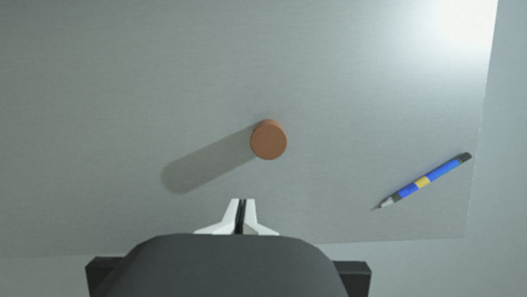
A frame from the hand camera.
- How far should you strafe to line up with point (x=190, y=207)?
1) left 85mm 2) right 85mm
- 1
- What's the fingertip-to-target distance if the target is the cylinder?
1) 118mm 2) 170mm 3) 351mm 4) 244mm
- 1
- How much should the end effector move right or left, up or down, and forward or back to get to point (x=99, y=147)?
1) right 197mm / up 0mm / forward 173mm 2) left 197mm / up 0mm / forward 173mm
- 2
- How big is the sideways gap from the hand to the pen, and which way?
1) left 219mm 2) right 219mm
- 2
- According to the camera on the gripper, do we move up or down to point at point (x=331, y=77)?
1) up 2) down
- 1
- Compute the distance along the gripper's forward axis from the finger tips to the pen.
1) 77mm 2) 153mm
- 2
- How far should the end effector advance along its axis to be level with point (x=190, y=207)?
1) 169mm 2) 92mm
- 1
